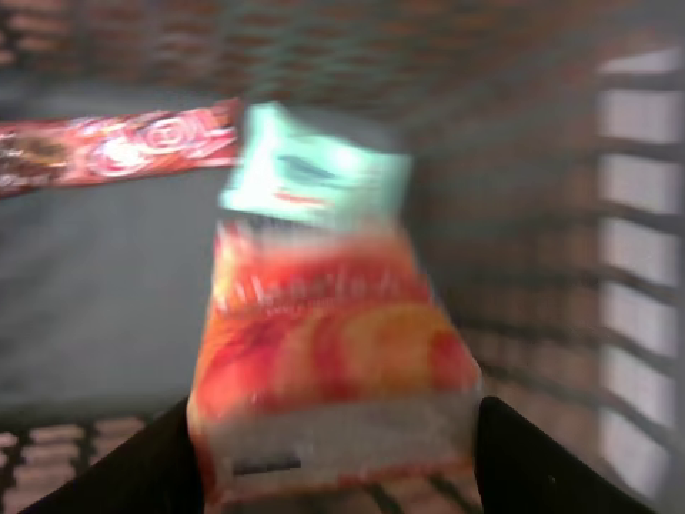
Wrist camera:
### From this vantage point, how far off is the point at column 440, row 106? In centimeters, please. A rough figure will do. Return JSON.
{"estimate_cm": 33}

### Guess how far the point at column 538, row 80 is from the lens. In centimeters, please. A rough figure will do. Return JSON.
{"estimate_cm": 27}

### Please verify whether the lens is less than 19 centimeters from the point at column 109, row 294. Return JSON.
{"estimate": false}

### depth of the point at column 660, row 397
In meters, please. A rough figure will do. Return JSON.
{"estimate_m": 0.23}

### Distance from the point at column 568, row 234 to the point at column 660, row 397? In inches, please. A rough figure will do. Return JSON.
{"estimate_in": 4}

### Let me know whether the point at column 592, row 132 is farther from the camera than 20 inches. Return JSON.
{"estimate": false}

